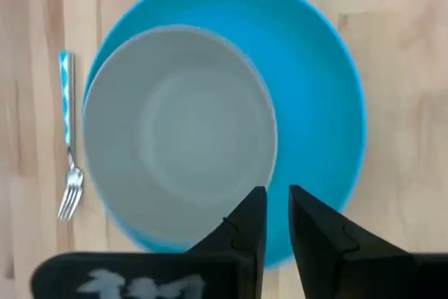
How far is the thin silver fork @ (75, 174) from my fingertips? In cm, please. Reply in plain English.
About 27.7 centimeters straight-line.
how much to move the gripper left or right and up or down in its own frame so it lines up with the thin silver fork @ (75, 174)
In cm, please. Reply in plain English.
Shift 20.6 centimeters to the left and 7.3 centimeters down.
